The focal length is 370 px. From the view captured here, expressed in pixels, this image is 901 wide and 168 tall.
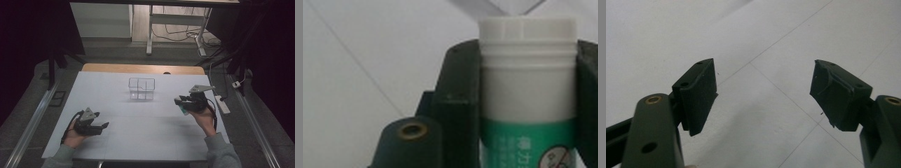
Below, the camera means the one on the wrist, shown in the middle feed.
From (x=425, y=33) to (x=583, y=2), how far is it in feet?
0.405

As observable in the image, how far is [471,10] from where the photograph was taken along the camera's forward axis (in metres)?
0.287

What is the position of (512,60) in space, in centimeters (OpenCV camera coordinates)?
(1.5, -0.6, 8.7)

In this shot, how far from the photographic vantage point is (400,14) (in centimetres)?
29.7

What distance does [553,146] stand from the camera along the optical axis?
0.087 metres

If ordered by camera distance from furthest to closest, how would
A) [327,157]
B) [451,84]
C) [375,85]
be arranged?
[375,85], [327,157], [451,84]

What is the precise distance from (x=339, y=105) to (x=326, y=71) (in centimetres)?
3.3

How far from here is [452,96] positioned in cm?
7.6

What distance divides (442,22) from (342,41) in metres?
0.077

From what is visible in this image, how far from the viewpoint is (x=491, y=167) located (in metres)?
0.091

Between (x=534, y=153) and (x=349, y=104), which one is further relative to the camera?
(x=349, y=104)

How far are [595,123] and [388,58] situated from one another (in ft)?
0.689

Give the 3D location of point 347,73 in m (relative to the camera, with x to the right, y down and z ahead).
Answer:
(-0.072, -0.008, 0.272)

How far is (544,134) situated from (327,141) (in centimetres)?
18.9

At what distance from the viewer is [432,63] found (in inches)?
10.39

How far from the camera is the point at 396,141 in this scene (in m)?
0.070

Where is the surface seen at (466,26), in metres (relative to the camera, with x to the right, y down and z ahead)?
(0.013, -0.044, 0.279)

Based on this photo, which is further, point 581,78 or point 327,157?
point 327,157

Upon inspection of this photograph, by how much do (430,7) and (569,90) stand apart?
22.2 centimetres

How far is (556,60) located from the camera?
0.286 ft

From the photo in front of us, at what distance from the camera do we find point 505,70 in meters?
0.088

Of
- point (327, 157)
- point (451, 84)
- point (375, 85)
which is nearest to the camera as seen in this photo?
point (451, 84)
